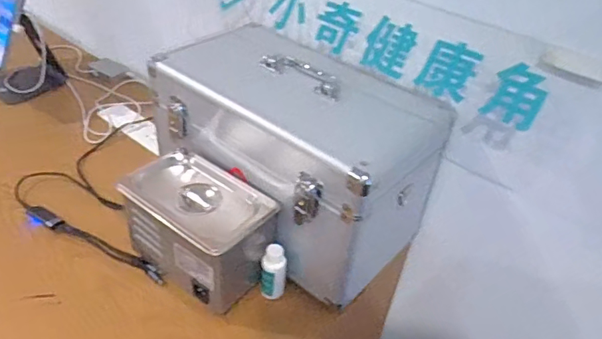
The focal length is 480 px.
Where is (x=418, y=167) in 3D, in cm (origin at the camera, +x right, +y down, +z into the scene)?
(14.4, -0.3, 59.2)

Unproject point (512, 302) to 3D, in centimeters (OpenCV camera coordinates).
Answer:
(30.8, 19.4, 70.3)

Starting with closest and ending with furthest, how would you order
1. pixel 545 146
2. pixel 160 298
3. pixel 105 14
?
pixel 545 146, pixel 160 298, pixel 105 14

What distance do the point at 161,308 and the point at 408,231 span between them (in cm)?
34.1

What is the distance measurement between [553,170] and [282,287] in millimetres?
348

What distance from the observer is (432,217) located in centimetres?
75.5

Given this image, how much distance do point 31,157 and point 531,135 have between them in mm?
766

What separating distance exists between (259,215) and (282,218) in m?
0.027

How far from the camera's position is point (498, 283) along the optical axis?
70.7 centimetres

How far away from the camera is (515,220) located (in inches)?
24.42

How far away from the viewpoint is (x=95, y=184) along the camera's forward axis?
2.487 ft

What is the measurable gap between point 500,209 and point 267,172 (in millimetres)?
312

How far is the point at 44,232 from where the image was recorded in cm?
66.4

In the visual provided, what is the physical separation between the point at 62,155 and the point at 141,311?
36.9 cm

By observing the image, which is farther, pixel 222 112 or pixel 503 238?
pixel 503 238

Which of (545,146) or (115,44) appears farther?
(115,44)

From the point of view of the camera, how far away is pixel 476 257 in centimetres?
72.0

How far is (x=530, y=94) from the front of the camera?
510 mm

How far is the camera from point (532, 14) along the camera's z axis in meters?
0.533

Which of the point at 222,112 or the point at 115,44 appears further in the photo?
the point at 115,44

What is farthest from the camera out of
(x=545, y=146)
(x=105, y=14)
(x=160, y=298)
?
(x=105, y=14)

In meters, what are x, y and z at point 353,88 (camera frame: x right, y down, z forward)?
(0.068, -0.105, 0.628)

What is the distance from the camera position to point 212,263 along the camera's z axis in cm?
53.2
